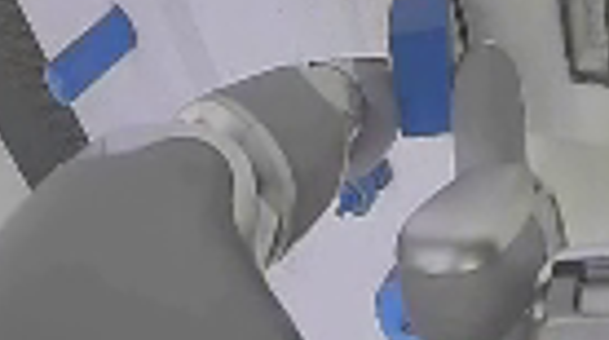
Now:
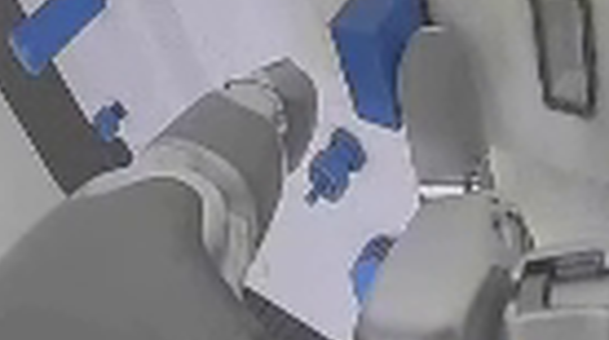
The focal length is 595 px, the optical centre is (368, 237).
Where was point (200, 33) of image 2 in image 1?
[231, 63]
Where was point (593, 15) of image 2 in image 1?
out of view
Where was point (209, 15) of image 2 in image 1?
[241, 43]
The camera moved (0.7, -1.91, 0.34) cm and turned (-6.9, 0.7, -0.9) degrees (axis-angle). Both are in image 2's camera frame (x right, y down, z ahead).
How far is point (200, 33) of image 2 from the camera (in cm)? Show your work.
Same point in image 1: (231, 63)
Lens distortion: too large to triangulate
Depth ≈ 19.7 cm
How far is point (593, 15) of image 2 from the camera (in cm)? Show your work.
Same point in image 1: out of view, so can't triangulate
Depth ≈ 9.5 cm
